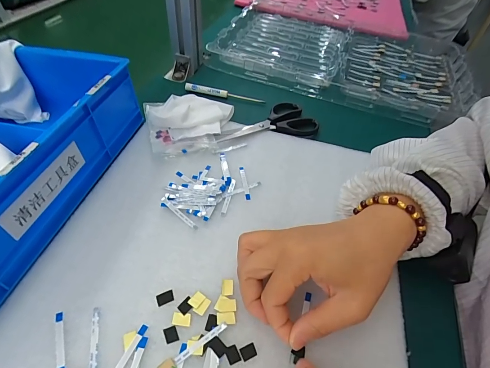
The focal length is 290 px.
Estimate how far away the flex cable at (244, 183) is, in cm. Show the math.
Edges: (241, 166), (248, 200)
Physical size ≈ 4.1 cm
Size in the image = √((248 − 241)² + (200 − 166)²) = 35 px
Depth = focal length × physical size ÷ size in the image = 290 × 4.1 ÷ 35 = 34.0 cm
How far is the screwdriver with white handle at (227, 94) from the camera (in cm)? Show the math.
Edges: (184, 85), (265, 102)
Physical size ≈ 13.4 cm
Size in the image = √((265 − 184)² + (102 − 85)²) = 83 px
Depth = focal length × physical size ÷ size in the image = 290 × 13.4 ÷ 83 = 46.8 cm
